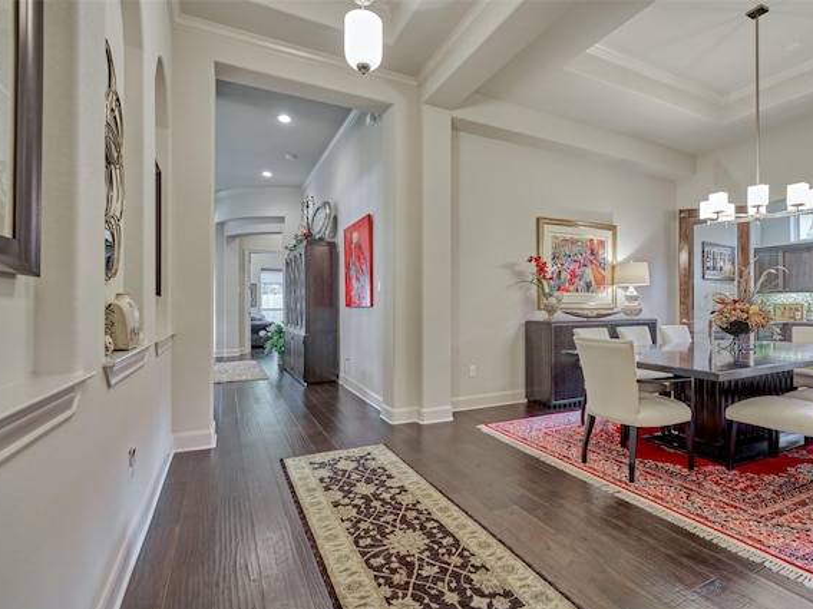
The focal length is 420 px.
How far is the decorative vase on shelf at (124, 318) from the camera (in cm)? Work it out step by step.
Endpoints: (123, 292), (122, 351)
Physical span ≈ 24.2 cm
Apparent span = √((123 - 122)² + (351 - 292)²) = 59 px
Depth = focal length · physical span / apparent span = 420 · 24.2 / 59 = 172.3 cm
